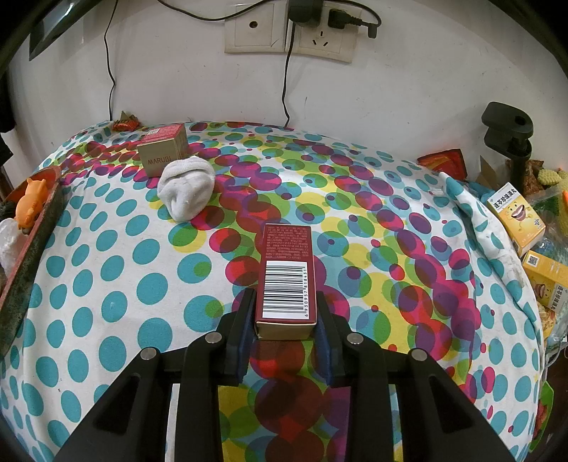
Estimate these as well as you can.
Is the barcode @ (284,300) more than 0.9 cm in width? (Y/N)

Y

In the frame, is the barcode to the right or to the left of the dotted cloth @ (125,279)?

right

